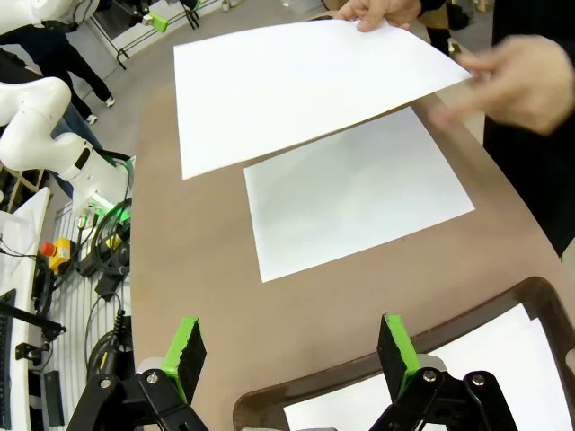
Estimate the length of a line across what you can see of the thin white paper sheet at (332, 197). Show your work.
Actual size ≈ 29.8 cm
Opposite edges: (252, 227), (444, 157)
Apparent size = sqrt((444 - 252)^2 + (227 - 157)^2) = 204 px
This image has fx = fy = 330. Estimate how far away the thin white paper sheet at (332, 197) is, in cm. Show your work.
Depth = focal length * actual size / apparent size = 330 * 29.8 / 204 = 48.2 cm
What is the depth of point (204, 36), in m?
3.257
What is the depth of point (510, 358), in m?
0.276
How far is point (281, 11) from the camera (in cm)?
298.2
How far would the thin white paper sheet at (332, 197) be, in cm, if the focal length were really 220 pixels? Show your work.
Depth = focal length * actual size / apparent size = 220 * 29.8 / 204 = 32.1 cm
